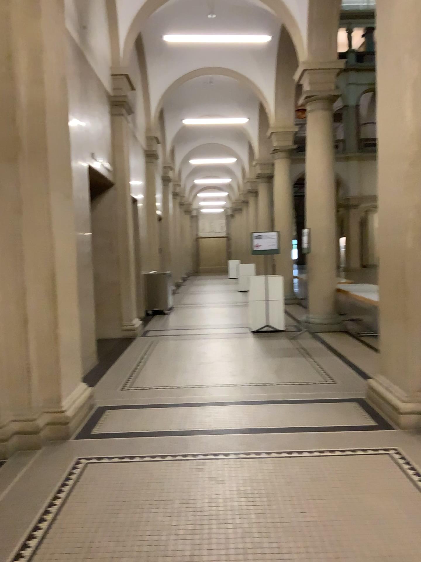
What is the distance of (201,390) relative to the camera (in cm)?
489

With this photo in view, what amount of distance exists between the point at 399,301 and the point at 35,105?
341 cm

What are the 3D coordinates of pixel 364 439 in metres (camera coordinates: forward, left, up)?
(3.60, -1.17, -1.23)

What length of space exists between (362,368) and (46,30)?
4246mm

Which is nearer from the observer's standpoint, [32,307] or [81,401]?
[32,307]

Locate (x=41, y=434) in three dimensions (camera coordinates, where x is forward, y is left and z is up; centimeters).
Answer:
(370, 134, -123)

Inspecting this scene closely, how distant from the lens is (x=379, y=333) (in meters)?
4.35

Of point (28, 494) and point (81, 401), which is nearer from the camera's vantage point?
point (28, 494)

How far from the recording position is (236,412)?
13.9 feet

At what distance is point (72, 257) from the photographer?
13.5ft

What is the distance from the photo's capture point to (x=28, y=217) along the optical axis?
374 centimetres

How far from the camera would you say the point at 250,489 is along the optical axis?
2.90 metres

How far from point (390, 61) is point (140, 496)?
3786 mm

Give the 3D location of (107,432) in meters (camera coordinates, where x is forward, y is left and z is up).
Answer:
(3.89, 0.86, -1.27)

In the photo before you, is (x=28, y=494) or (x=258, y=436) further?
(x=258, y=436)

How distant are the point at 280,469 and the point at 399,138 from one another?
274 cm

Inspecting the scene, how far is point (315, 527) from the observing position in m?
2.51

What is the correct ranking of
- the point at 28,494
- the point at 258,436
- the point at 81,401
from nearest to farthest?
the point at 28,494, the point at 258,436, the point at 81,401

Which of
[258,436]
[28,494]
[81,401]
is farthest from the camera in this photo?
[81,401]

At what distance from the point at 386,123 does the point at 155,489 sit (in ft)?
10.8

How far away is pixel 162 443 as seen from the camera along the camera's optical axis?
3.64m

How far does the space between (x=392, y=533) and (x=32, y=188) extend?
11.2 feet

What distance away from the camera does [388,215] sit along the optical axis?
158 inches
